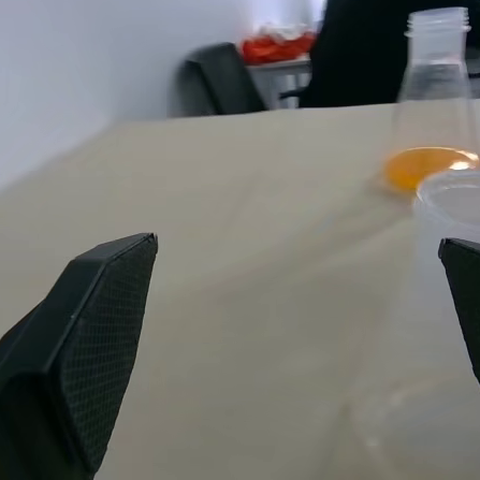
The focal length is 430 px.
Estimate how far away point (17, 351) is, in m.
0.058
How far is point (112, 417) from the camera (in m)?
0.072
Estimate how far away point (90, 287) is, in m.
0.068
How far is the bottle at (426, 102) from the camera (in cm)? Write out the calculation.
True size ≈ 13.4 cm
Opposite edges: (419, 12), (432, 173)
Size in pixels = √((432 − 419)² + (173 − 12)²) = 162 px
Depth = focal length × true size ÷ size in pixels = 430 × 13.4 ÷ 162 = 35.6 cm
